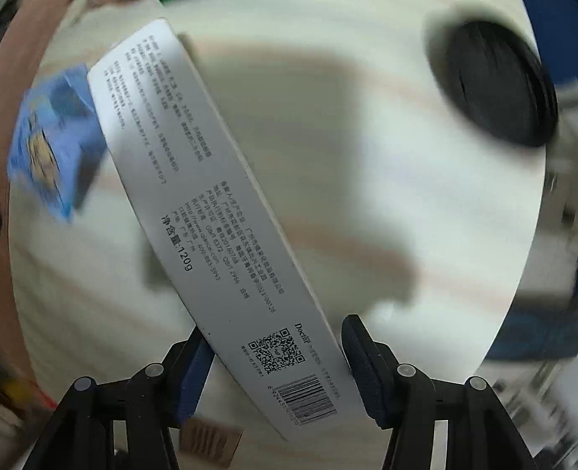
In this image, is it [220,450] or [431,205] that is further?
[220,450]

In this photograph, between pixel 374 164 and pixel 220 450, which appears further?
pixel 220 450

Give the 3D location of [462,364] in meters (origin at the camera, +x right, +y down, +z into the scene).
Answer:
(0.114, 0.081, 0.125)

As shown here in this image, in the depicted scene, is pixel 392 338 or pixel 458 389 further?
pixel 392 338

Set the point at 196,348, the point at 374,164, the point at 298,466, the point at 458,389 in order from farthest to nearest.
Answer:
1. the point at 298,466
2. the point at 374,164
3. the point at 196,348
4. the point at 458,389

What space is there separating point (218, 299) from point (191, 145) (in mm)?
54

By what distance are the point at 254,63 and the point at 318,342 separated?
12.8 centimetres

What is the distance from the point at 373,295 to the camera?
12.1 cm

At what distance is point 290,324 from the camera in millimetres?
88

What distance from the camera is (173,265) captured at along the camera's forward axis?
0.083 m

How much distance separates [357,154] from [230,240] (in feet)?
0.226

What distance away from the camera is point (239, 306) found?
3.38 inches

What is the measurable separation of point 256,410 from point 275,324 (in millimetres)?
98

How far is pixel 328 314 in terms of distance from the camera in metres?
0.124

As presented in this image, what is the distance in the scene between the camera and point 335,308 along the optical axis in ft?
0.404

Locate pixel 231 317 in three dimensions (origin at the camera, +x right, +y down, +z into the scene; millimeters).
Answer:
(-20, 29, 86)

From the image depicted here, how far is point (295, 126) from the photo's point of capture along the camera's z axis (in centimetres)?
11.0

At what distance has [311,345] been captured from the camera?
0.296 ft

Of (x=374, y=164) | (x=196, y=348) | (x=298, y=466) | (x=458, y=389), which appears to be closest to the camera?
(x=458, y=389)

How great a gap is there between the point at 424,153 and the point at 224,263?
0.103m

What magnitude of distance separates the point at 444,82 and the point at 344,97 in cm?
5.8

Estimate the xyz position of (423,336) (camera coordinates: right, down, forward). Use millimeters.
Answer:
(76, 56, 123)

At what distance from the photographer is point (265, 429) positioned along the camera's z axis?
5.59 inches
